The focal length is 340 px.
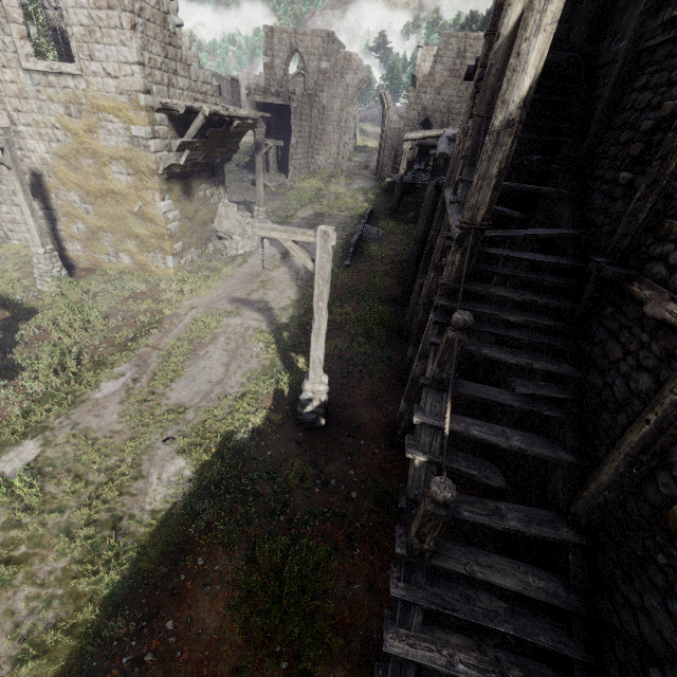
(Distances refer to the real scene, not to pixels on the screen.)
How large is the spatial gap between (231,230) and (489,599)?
18105mm

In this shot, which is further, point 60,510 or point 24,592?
point 60,510

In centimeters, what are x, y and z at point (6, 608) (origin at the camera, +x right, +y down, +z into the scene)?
(-488, 398, 498)

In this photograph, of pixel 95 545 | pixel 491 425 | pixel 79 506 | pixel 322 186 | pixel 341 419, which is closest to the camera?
pixel 491 425

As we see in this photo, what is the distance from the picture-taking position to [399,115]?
64.5 metres

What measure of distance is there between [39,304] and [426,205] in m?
15.0

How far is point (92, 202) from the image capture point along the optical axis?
13.3m

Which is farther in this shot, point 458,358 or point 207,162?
point 207,162

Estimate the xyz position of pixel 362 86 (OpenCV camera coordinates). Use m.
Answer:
(2.10, -22.30, 29.92)

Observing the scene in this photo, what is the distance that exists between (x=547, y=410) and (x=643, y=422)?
1.38 metres

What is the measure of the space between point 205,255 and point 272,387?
10272 mm

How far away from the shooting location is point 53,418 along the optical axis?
793 centimetres

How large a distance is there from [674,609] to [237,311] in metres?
12.2

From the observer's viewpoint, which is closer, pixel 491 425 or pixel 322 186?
pixel 491 425

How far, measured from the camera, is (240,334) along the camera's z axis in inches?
446

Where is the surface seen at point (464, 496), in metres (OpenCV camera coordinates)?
(1.78, 2.23, 4.78)

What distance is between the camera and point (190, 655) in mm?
4820

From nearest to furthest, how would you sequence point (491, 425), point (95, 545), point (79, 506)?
point (491, 425), point (95, 545), point (79, 506)

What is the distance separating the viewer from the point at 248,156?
140ft

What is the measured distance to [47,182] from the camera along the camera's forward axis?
13125mm

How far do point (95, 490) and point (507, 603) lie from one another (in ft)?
23.6

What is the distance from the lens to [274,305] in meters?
13.1

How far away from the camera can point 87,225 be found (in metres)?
13.8
